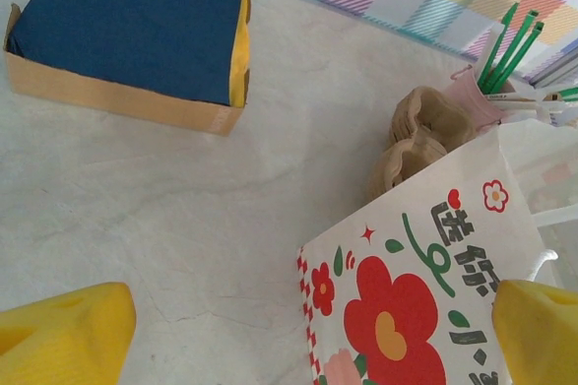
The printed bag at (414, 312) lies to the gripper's right.
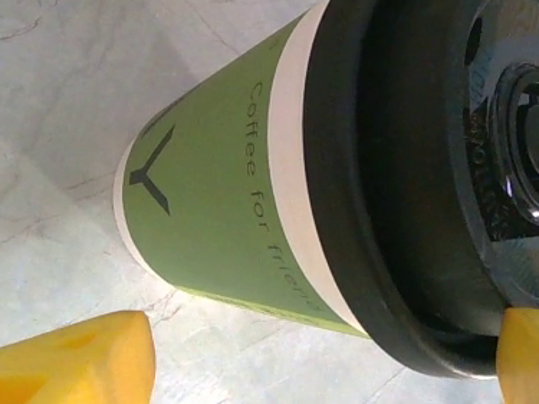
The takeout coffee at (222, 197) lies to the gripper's left.
